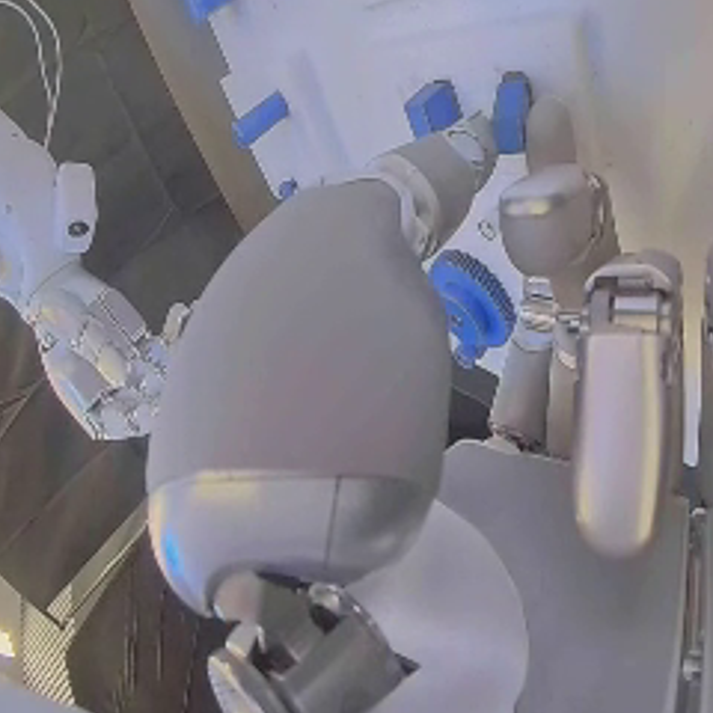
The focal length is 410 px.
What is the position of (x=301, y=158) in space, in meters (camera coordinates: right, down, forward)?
(-0.045, -0.116, 0.293)

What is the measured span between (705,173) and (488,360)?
214mm

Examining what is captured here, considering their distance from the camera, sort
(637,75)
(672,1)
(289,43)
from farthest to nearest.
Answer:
(289,43)
(637,75)
(672,1)

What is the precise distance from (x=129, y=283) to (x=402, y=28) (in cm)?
127.7

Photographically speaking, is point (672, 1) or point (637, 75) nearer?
point (672, 1)

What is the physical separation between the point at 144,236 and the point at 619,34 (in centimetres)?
136.0

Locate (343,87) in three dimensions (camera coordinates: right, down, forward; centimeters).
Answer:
(-1.3, -11.9, 20.9)

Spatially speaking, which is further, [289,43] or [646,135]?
[289,43]

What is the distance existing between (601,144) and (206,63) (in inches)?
17.42

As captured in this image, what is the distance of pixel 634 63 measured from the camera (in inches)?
3.29

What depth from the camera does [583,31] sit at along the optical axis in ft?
0.292

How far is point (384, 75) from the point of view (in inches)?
6.81

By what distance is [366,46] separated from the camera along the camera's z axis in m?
0.172

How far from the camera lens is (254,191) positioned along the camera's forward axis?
53.6 centimetres

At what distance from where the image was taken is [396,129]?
7.52 inches

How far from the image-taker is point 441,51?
5.32 inches

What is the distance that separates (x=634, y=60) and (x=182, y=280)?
1350 mm

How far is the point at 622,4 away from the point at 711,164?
0.050 meters

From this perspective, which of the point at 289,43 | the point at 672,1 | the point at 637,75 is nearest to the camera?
the point at 672,1

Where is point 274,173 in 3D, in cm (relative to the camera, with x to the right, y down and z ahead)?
(-7.8, -12.6, 35.1)

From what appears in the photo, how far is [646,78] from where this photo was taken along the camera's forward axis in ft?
0.274

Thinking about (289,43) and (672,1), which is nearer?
(672,1)

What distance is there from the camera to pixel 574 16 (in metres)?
0.088
